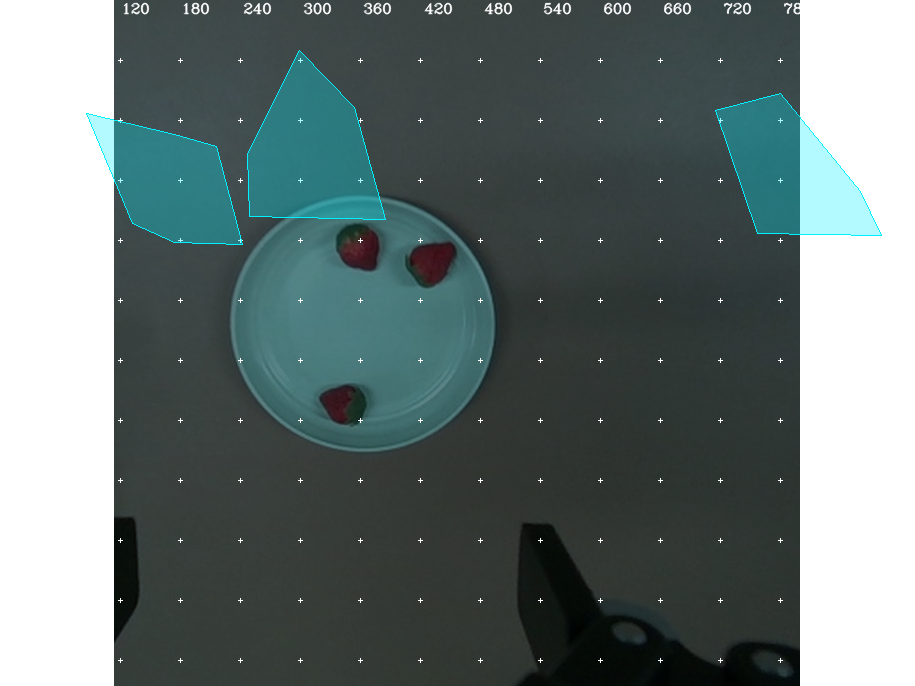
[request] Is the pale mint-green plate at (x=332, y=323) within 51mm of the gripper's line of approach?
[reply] yep
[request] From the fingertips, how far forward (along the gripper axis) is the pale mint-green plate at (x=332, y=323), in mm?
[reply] Close to 349mm.
